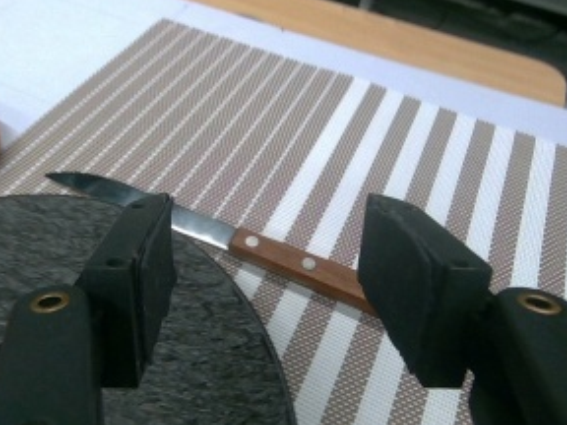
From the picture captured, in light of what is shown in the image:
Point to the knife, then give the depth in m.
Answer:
(264, 250), 0.194 m

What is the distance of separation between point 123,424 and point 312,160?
160 millimetres

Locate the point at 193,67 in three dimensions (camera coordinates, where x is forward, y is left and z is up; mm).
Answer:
(282, 60, 97)

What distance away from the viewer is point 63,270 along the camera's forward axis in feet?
0.550

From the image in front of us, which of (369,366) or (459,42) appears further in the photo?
(459,42)

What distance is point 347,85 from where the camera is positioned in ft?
0.935

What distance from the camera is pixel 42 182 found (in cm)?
21.2

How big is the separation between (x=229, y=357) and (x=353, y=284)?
0.212 feet

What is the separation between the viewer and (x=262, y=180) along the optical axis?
9.03 inches

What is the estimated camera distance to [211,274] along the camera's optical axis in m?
0.168

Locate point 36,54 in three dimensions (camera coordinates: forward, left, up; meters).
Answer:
(0.275, 0.169, 0.109)

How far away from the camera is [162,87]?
0.267m

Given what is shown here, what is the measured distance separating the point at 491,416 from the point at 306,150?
189 mm

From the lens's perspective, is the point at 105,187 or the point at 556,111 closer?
the point at 105,187

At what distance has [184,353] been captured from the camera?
15.3 centimetres

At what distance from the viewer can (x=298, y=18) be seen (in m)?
0.344

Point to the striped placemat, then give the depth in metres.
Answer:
(410, 148), 0.255 metres

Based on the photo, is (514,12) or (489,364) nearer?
(489,364)

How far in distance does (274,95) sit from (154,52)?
92mm
